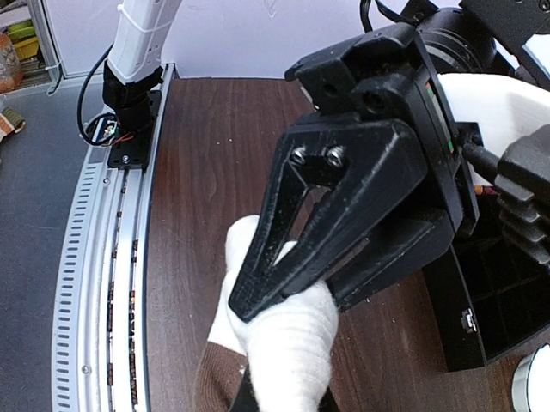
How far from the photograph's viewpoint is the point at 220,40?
1.863 ft

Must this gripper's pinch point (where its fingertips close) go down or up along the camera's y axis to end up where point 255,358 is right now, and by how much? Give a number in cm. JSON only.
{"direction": "up", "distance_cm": 1.8}

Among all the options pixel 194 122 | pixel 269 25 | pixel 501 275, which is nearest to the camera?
pixel 501 275

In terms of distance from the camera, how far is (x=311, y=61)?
0.350 feet

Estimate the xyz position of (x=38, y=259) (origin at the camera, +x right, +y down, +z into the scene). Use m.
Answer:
(-0.339, 0.079, 0.307)

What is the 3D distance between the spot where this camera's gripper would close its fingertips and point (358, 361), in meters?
0.28

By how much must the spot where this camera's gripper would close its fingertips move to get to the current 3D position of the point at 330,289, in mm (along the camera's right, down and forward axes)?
(16, -25, 4)

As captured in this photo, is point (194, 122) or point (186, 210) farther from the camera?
point (194, 122)

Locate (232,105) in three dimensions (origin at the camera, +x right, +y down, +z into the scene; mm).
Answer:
(-90, -190, 535)

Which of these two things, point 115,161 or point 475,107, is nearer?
point 475,107

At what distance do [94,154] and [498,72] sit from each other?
532 mm

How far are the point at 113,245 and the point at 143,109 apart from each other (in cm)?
22.2

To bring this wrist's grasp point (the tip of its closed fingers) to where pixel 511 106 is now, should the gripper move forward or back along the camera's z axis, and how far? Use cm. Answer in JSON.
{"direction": "back", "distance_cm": 2.2}

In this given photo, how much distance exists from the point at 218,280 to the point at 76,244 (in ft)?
0.69

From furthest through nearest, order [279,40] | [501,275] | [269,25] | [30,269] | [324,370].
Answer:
1. [279,40]
2. [269,25]
3. [501,275]
4. [30,269]
5. [324,370]

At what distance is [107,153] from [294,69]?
428 mm

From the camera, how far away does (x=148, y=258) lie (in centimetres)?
34.8

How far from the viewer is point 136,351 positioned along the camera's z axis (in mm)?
282

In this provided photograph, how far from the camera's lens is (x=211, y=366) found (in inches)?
3.88

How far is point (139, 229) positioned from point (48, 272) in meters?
0.15

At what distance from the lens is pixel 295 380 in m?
0.05

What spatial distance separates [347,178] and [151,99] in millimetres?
531

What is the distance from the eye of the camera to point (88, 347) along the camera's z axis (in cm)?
26.8

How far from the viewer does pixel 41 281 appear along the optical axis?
0.962 feet

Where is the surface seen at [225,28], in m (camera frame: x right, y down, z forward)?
(-0.116, -0.378, 0.544)

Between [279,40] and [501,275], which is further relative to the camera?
[279,40]

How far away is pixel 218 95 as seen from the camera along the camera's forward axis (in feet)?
1.79
